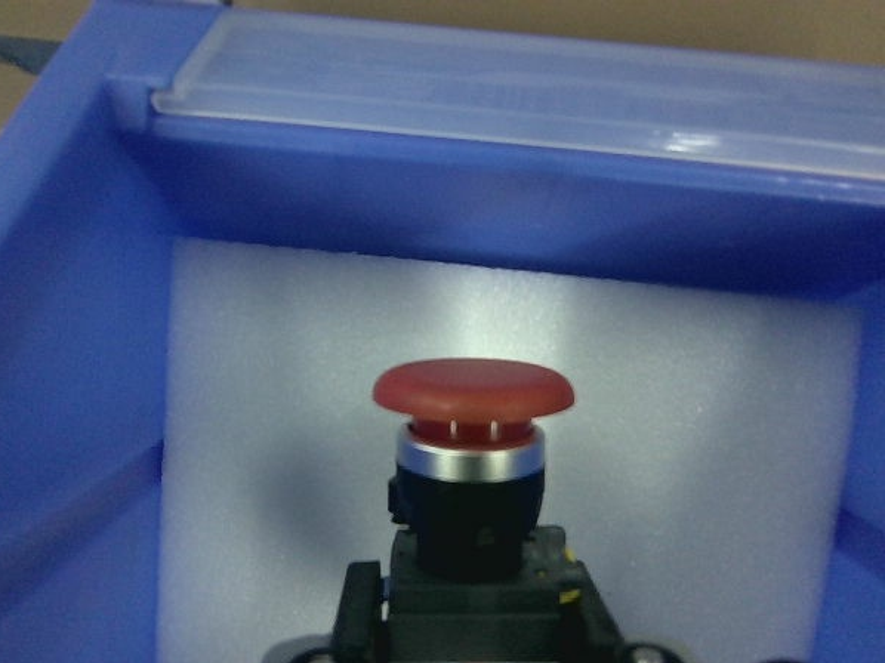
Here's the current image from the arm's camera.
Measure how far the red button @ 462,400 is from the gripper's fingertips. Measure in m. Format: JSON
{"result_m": 0.057}
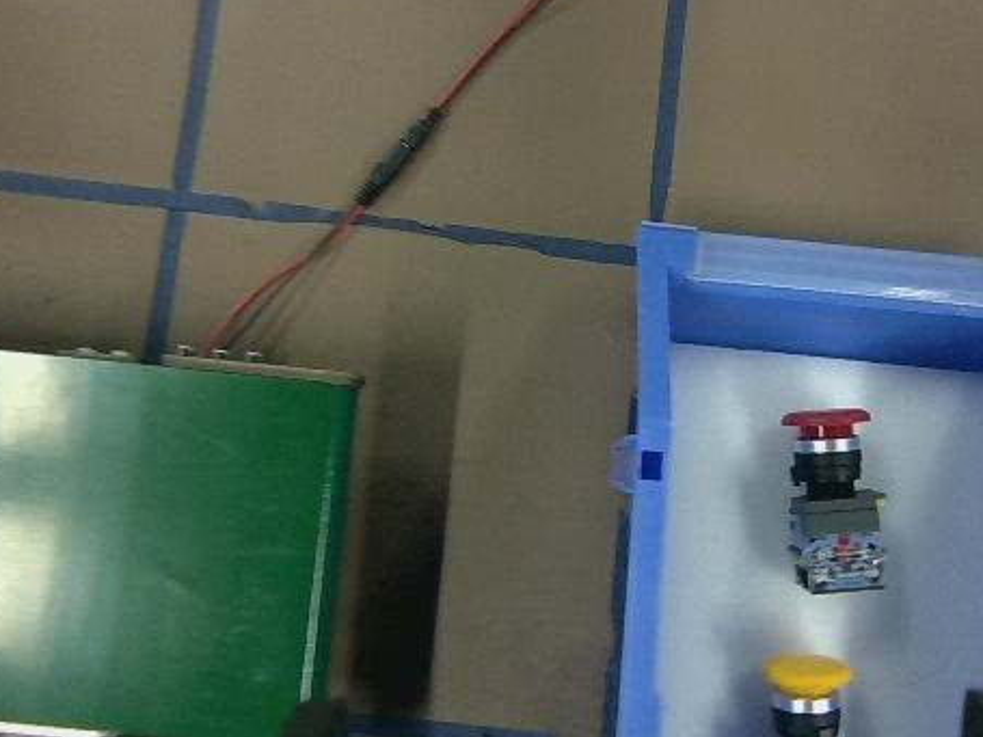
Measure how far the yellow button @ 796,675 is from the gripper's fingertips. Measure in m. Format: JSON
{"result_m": 0.288}
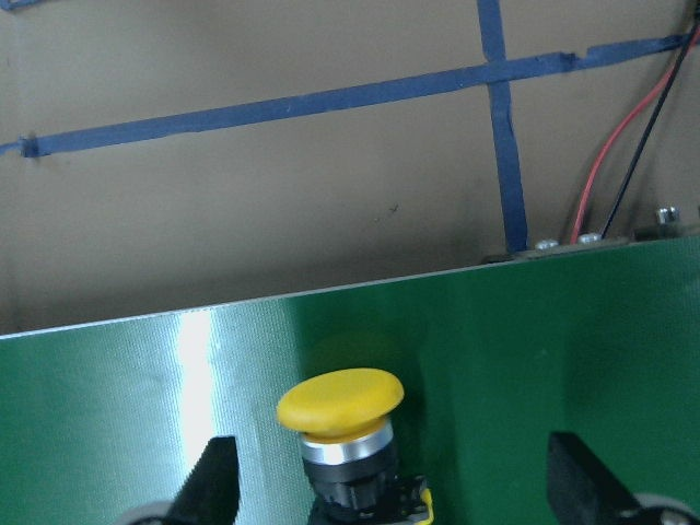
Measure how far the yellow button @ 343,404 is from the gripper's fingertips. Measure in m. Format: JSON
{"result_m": 0.021}
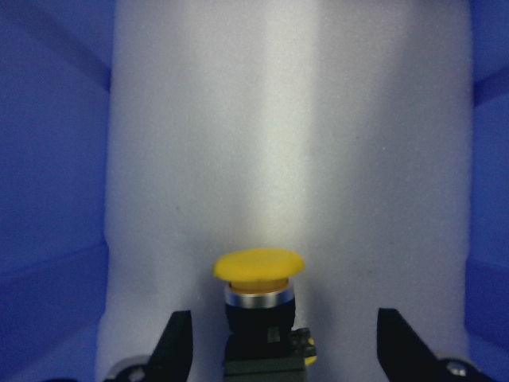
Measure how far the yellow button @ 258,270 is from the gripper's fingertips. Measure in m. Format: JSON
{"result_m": 0.030}
